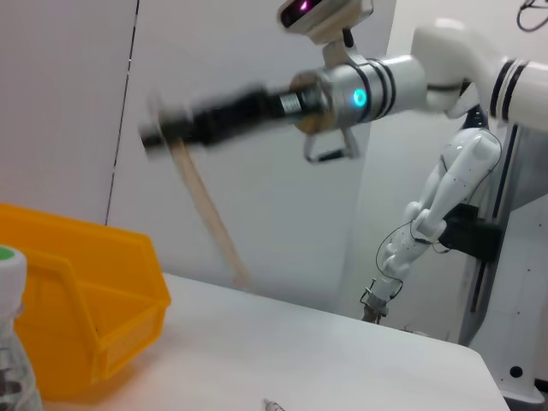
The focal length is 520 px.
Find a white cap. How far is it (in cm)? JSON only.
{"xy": [12, 259], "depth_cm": 17.0}
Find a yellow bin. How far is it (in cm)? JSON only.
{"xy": [96, 297], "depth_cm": 51.9}
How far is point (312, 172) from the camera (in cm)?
82.4
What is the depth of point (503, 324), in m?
1.902
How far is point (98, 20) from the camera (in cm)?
80.2
